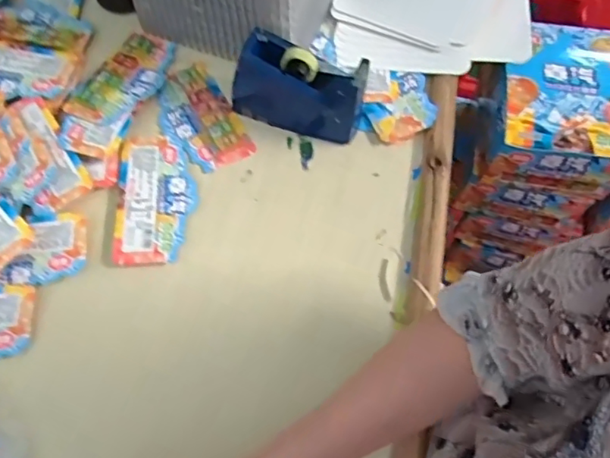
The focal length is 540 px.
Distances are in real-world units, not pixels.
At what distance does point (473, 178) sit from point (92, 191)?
469mm

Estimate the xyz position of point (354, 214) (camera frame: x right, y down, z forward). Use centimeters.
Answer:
(5.0, -1.5, 55.8)

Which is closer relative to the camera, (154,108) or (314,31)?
(154,108)

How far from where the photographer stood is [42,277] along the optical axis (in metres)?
0.498

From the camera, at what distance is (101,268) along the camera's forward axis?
0.508m

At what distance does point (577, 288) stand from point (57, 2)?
2.119ft

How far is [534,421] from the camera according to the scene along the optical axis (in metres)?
0.380

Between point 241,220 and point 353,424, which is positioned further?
point 241,220

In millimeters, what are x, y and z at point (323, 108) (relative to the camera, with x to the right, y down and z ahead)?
(18, -121, 549)

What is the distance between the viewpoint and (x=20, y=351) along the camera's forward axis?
18.58 inches

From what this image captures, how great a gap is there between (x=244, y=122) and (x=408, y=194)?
19.2 cm

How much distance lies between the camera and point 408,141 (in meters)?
0.585

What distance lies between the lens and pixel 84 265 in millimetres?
505

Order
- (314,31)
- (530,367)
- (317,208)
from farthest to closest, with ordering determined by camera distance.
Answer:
1. (314,31)
2. (317,208)
3. (530,367)

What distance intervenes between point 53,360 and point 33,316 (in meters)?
0.045

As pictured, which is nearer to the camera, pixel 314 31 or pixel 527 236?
pixel 314 31

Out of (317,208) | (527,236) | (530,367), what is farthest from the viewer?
(527,236)

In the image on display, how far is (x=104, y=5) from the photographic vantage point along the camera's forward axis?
2.112ft

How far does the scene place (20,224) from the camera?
49.3 cm

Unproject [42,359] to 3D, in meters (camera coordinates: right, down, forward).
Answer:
(-0.236, 0.117, 0.475)

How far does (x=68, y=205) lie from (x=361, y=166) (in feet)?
0.988

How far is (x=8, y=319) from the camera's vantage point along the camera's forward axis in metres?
0.479

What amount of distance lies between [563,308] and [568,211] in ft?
1.520
